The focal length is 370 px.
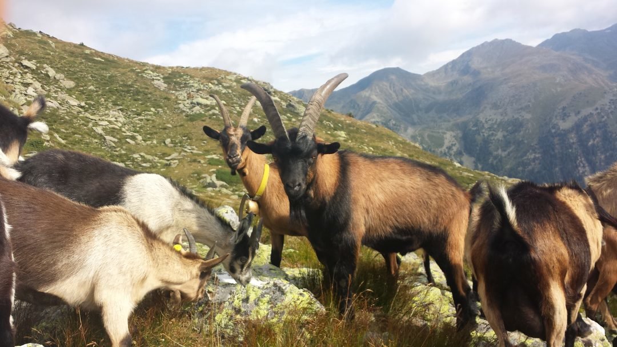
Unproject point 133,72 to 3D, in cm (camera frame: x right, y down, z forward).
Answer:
(-2458, -1420, 5188)

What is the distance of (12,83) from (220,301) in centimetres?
3850

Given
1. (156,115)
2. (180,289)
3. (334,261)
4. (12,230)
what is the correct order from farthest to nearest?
(156,115) → (334,261) → (180,289) → (12,230)

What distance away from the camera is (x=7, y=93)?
27969mm

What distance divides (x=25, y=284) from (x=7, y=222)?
2.19 feet

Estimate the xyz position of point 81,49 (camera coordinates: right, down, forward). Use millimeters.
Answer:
(-33058, -18088, 53625)

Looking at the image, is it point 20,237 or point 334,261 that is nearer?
point 20,237

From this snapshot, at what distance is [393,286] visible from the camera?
19.4 feet

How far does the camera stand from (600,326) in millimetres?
5617

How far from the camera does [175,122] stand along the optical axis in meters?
40.7

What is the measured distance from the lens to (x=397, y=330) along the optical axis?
14.0 feet

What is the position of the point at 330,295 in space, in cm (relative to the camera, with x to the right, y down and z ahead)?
(31, 174, 525)

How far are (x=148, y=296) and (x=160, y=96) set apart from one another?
4692 centimetres

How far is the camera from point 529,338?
5055 mm

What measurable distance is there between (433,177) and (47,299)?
5452 mm

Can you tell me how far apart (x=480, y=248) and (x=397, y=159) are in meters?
2.66

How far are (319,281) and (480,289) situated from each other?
8.75ft

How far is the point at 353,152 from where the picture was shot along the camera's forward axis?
6.50 metres

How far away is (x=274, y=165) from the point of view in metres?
7.70

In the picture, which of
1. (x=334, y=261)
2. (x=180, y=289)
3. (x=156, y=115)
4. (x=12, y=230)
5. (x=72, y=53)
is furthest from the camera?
(x=72, y=53)

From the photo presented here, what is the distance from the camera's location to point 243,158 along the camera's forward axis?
23.9 ft

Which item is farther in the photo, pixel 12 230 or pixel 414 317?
pixel 414 317

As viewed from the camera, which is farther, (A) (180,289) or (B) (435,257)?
(B) (435,257)
